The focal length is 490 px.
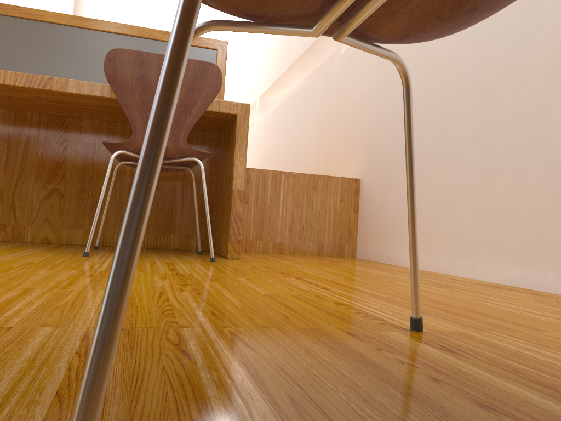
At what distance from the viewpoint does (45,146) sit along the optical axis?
210 cm

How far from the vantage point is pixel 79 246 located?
201 cm

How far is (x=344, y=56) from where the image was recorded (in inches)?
114

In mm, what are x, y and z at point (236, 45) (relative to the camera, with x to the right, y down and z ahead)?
(-672, -2517, 7403)

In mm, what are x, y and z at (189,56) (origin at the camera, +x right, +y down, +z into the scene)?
(-436, -737, 2322)

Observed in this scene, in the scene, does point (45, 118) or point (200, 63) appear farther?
point (45, 118)

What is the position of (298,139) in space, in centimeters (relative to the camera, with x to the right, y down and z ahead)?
(13, -53, 365)

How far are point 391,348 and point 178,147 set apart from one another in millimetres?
1273

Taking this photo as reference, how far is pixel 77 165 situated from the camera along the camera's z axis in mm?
2133

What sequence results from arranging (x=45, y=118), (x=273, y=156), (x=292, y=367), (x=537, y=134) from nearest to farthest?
1. (x=292, y=367)
2. (x=537, y=134)
3. (x=45, y=118)
4. (x=273, y=156)

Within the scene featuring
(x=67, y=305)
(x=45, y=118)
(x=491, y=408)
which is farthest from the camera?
(x=45, y=118)

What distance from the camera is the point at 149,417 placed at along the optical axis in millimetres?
323

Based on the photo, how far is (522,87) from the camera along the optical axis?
149 cm

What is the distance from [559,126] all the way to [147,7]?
22.7 ft

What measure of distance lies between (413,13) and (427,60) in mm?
1655

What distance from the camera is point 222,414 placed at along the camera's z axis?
34cm

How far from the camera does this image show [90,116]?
209 cm

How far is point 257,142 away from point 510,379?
4.63 metres

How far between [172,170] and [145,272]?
827 mm

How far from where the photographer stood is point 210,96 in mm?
1686

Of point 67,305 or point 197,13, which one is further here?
point 67,305

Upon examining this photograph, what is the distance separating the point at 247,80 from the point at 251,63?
58 centimetres
